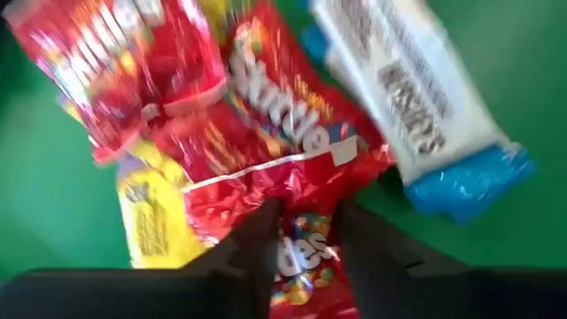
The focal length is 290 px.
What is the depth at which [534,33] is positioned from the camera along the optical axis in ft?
0.32

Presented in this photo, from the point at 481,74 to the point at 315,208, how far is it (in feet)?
0.25

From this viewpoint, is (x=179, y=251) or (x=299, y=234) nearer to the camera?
(x=299, y=234)

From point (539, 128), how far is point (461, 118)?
0.04 m

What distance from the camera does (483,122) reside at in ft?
0.29

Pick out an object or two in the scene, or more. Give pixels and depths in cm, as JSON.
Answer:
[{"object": "red packet", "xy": [283, 160], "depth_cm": 10.2}, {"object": "white-blue packet", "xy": [416, 97], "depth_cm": 9.2}]

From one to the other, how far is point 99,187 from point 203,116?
79mm

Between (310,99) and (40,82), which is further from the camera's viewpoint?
(40,82)

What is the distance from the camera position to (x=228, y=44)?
0.10 metres

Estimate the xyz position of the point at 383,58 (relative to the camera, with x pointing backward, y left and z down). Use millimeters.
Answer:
(-93, -32, -34)

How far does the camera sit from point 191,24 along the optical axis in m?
0.10

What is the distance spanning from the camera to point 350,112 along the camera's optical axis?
0.326ft

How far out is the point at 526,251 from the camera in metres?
0.10

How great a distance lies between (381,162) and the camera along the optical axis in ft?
0.32

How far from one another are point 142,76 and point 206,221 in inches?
2.32

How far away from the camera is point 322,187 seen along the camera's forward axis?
98 millimetres

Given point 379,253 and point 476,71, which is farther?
point 476,71

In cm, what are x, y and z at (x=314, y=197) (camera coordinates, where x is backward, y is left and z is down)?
(-9.9, -1.0, 1.2)
